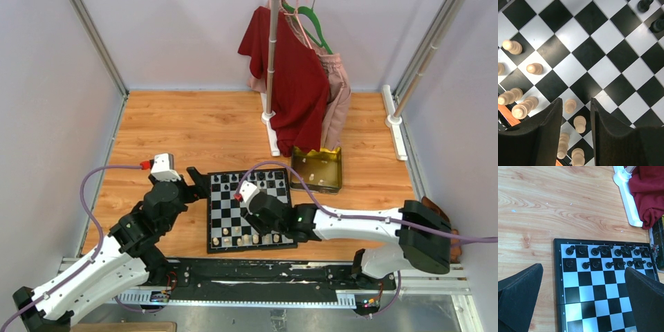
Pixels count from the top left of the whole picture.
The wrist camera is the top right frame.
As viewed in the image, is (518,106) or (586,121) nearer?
(518,106)

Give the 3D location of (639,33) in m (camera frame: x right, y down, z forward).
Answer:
(0.075, -0.065, 0.192)

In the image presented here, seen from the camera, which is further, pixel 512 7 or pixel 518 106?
pixel 512 7

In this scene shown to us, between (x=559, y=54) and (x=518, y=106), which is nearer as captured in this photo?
(x=518, y=106)

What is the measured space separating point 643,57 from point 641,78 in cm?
2.8

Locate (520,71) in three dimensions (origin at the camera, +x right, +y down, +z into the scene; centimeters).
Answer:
(-7.7, -1.5, 19.0)

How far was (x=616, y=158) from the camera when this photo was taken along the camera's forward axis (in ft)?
0.170

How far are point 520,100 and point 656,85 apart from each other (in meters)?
0.181

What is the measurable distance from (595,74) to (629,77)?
0.045m

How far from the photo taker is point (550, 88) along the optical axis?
194 millimetres

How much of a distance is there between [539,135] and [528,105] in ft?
0.331

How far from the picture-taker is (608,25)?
0.190m

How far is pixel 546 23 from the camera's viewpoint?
0.613 ft

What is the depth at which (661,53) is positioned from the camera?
0.643 feet

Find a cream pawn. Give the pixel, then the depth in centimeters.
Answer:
(569, 105), 18.6 centimeters

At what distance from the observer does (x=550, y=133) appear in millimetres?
93

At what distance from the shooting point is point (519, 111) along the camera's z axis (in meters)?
0.146

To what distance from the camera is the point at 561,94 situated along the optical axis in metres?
0.195
